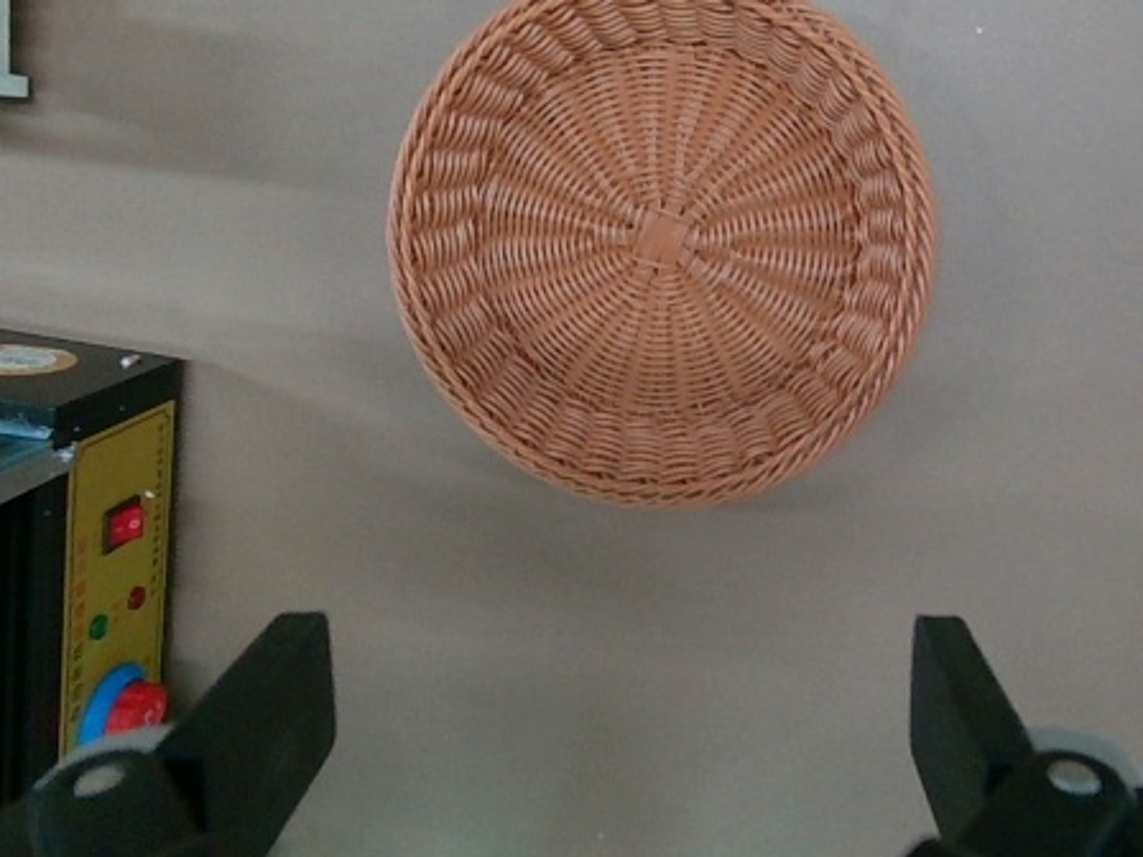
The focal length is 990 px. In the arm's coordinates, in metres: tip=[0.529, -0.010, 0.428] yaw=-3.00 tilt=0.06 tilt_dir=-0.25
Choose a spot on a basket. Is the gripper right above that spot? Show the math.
Basket: at (664, 200)
Where the gripper would land: (719, 302)
Offset right in the picture ≈ -0.030 m
Offset up in the picture ≈ 0.060 m
Picture right, in the arm's axes = (cos(yaw), sin(yaw)) = (cos(-3.00), sin(-3.00)) = (-0.990, -0.141)
Picture up, in the arm's axes = (-sin(yaw), cos(yaw)) = (0.141, -0.990)
Move = offset right * picture right + offset up * picture up = -0.030 * (-0.990, -0.141) + 0.060 * (0.141, -0.990) = (0.038, -0.055) m
Target = tip + move = (0.529, -0.010) + (0.038, -0.055) = (0.567, -0.065) m
Distance to move = sqrt(0.038^2 + (-0.055)^2) = 0.067 m
Lined up (within 0.02 m)? 0.067 >= 0.02, so no
